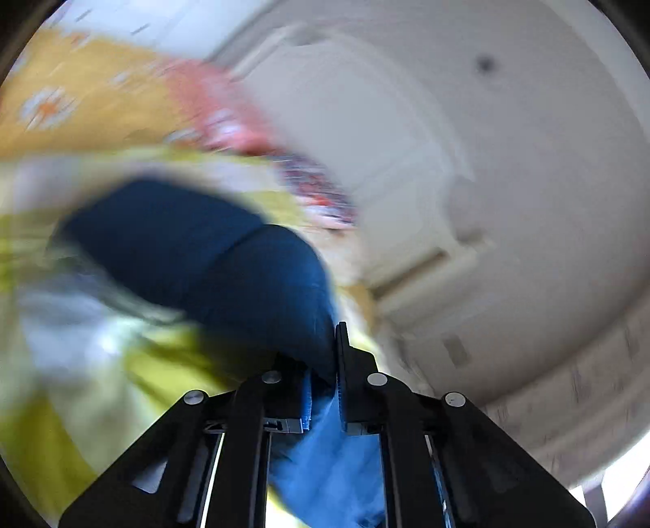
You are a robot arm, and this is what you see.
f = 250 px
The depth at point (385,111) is 89.2 cm.
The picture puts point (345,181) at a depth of 101.2 cm.
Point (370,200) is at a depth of 99.9 cm.
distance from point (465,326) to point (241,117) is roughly 133.8 cm
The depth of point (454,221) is 92.9 cm.
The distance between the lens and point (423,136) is 87.0 cm.
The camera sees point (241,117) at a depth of 86.4 cm.
